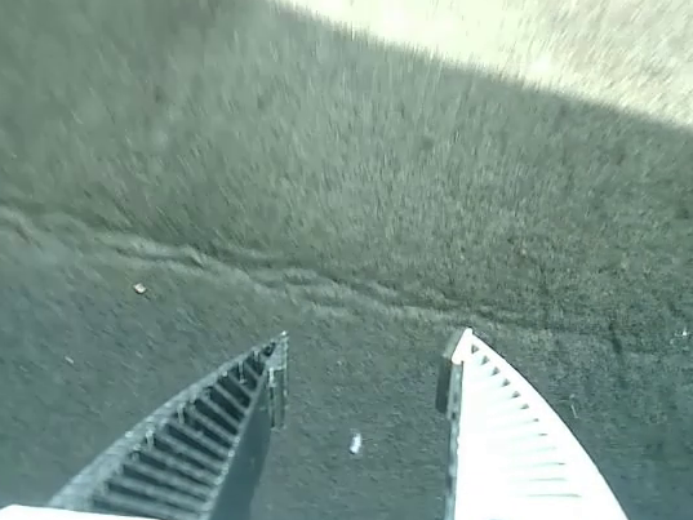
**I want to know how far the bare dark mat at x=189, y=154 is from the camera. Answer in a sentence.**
The bare dark mat at x=189, y=154 is at a depth of 21.0 cm.

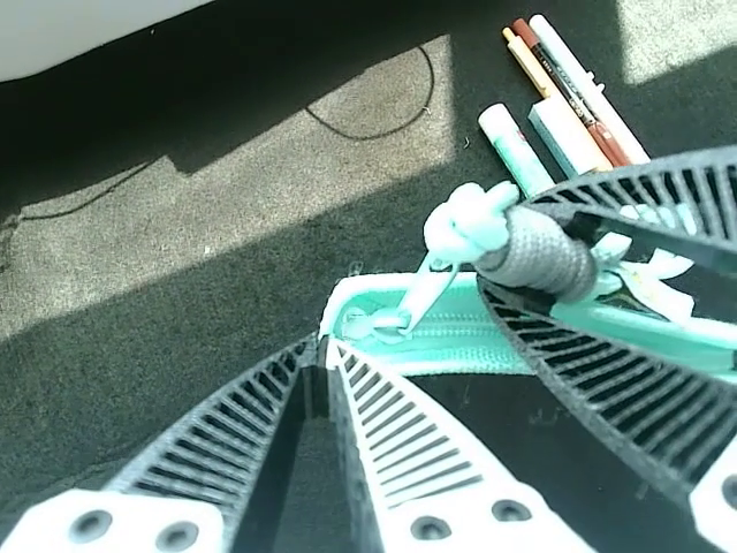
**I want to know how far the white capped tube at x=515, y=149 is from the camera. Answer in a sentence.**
The white capped tube at x=515, y=149 is at a depth of 31.8 cm.

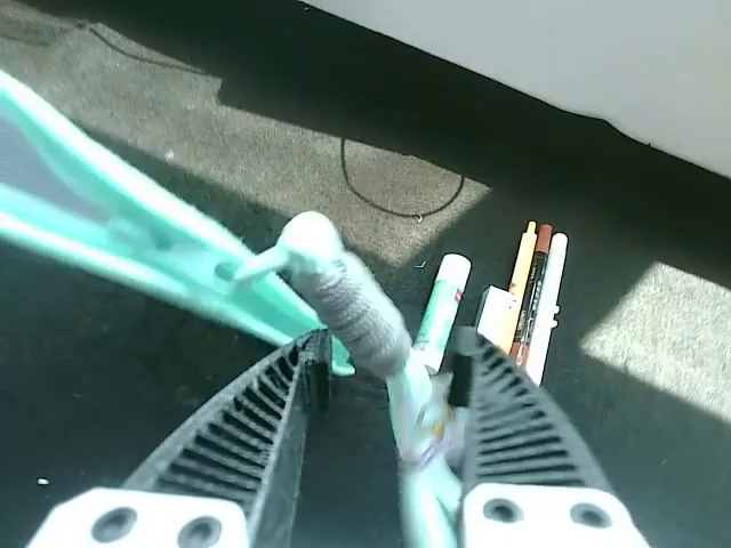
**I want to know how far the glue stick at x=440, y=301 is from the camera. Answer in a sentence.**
The glue stick at x=440, y=301 is at a depth of 36.5 cm.

